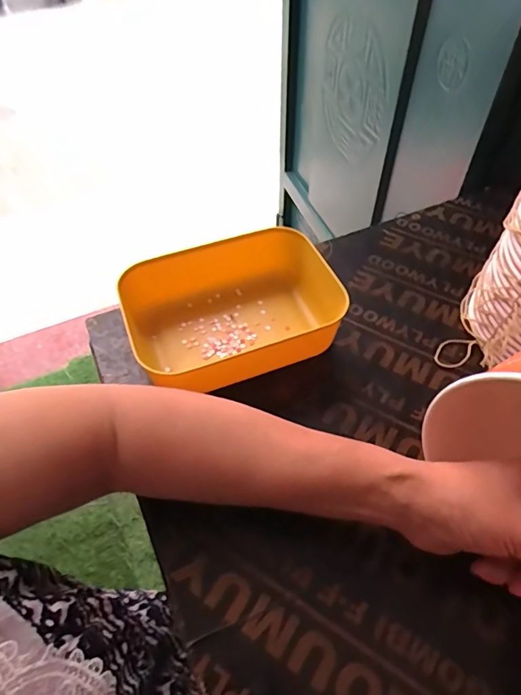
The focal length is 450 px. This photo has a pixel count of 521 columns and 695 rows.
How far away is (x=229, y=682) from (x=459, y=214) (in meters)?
0.54

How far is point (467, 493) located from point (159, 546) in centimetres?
21.4

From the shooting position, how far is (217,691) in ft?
0.90

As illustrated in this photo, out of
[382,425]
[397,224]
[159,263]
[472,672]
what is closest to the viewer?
[472,672]

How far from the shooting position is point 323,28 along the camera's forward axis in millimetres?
932

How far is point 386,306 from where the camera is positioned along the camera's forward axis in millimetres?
471

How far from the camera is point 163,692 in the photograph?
33.3cm

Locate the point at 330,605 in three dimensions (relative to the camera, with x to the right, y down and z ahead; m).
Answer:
(0.047, 0.174, 0.303)

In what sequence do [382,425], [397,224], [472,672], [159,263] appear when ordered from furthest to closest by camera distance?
1. [397,224]
2. [159,263]
3. [382,425]
4. [472,672]

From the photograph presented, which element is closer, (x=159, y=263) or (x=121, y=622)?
(x=121, y=622)

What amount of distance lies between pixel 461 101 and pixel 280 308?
0.45m

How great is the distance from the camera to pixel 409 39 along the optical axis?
66.5 centimetres

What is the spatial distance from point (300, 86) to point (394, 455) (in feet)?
3.75

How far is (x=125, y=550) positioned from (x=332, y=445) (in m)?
0.96

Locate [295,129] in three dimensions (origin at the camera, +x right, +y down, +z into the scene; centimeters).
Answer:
(9.6, -59.5, 122.9)

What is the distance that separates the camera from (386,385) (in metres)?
0.41

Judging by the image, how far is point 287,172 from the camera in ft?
4.38

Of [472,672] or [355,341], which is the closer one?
[472,672]

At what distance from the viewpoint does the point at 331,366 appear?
42.8 centimetres

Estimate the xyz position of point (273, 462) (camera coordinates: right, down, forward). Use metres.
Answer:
(0.009, 0.075, 0.294)

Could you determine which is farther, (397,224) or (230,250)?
(397,224)

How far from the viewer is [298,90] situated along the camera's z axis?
45.43 inches

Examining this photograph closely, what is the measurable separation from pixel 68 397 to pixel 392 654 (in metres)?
0.26
